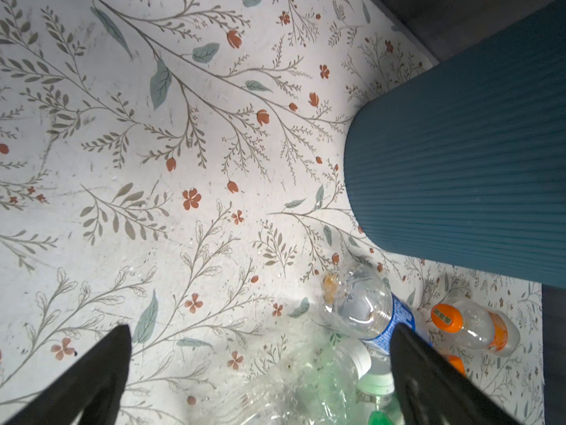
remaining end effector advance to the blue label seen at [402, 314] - 11.6 cm
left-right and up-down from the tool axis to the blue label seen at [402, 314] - 14.1 cm right / 13.1 cm down
